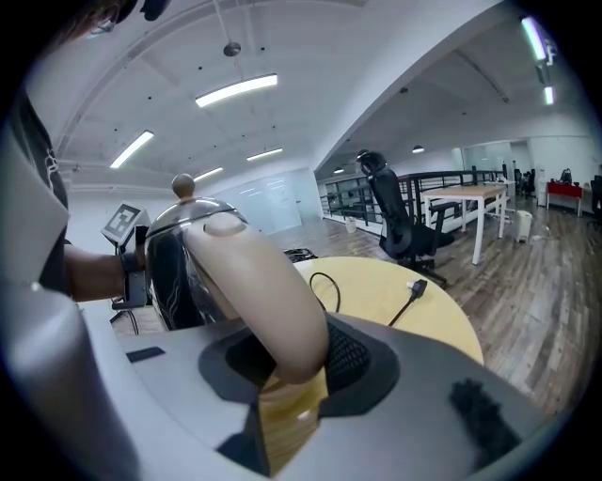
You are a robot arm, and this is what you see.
From where this photo was taken, how far away is point (255, 136)? Answer in a sentence. It's about 4.23 m away.
whether point (367, 242) is farther from the viewer than point (239, 180)
Yes or no? No
Give me the range from the camera to point (377, 249). Answer in a sentence. That's 2.06 m.
Please tell me whether point (293, 189) or point (392, 182) is farther from the camera. Tell me briefly. Point (293, 189), I'd say.
Give me the range from the camera to point (249, 206). Tell me briefly. Close to 5.32 m.
What's the straight distance from point (392, 182) over to point (249, 206)? Tell me briefly. Looks like 5.37 m.
